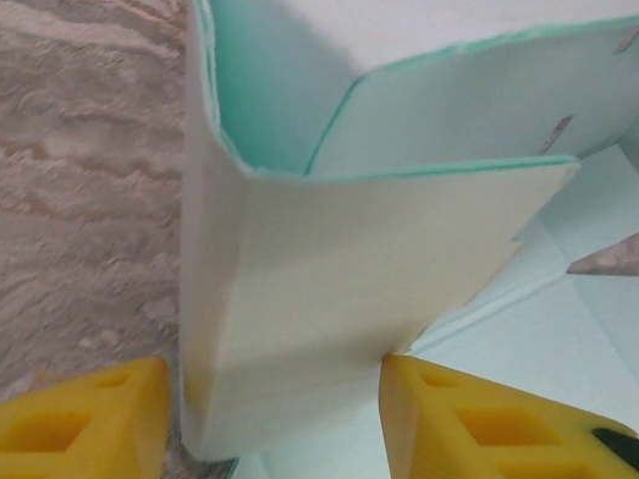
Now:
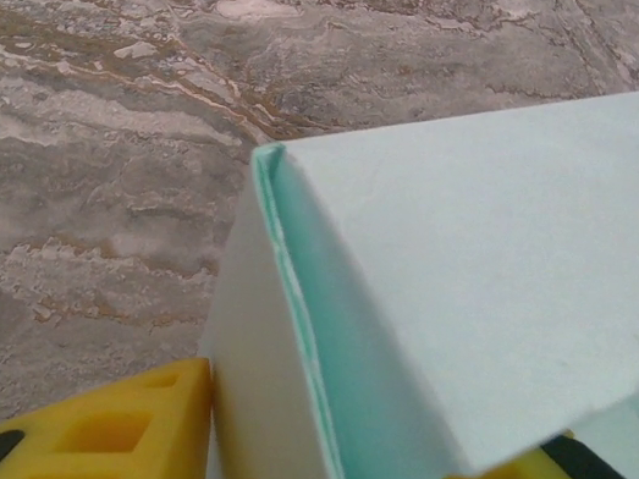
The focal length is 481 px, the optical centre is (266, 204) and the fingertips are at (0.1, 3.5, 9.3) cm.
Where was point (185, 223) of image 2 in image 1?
[118, 128]
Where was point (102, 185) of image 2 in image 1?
[33, 91]
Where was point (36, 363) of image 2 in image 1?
out of view
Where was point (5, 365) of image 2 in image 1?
out of view
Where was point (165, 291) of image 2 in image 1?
[98, 190]
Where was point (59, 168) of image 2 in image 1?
out of view
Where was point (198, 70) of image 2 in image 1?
out of view
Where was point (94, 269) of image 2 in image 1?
[26, 169]
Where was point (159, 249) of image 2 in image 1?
[92, 152]
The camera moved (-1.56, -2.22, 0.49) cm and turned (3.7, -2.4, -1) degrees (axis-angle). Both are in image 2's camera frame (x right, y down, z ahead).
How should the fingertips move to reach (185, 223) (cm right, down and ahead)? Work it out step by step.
Match in image 1: (118, 128)
Lens distortion: small
Without the rotation = (118, 128) rotated by (-3.7, 2.4, 1) degrees = (142, 158)
Disparity in y = 158 - 223 = -65 px
Pixels from centre = 158 - 204 = -46 px
Depth = (focal length * move down - pixels from centre * move ahead) / disparity = (481 * (-2.22) - (-46) * 0.49) / (-65) = (-1067.82 - (-22.54)) / (-65) = -1045.28 / (-65) = 16.1 cm
Right of the camera = (x - centre x) * depth / focal length = (185 - 266) * 16.1 / 481 = -2.7 cm
Down from the camera = (y - centre y) * depth / focal length = (223 - 204) * 16.1 / 481 = 0.6 cm
Offset = (right, down, depth) - fingertips = (-2.7, 0.6, 16.1) - (0.1, 3.5, 9.3) = (-2.8, -2.9, 6.8) cm
Between the fingers? no
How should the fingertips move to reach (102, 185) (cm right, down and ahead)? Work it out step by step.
Match in image 1: (33, 91)
Lens distortion: small
Without the rotation = (33, 91) rotated by (-3.7, 2.4, 1) degrees = (62, 121)
Disparity in y = 121 - 185 = -64 px
Pixels from centre = 121 - 204 = -83 px
Depth = (focal length * move down - pixels from centre * move ahead) / disparity = (481 * (-2.22) - (-83) * 0.49) / (-64) = (-1067.82 - (-40.67)) / (-64) = -1027.15 / (-64) = 16.0 cm
Right of the camera = (x - centre x) * depth / focal length = (102 - 266) * 16.0 / 481 = -5.5 cm
Down from the camera = (y - centre y) * depth / focal length = (185 - 204) * 16.0 / 481 = -0.6 cm
Offset = (right, down, depth) - fingertips = (-5.5, -0.6, 16.0) - (0.1, 3.5, 9.3) = (-5.6, -4.1, 6.7) cm
Between the fingers? no
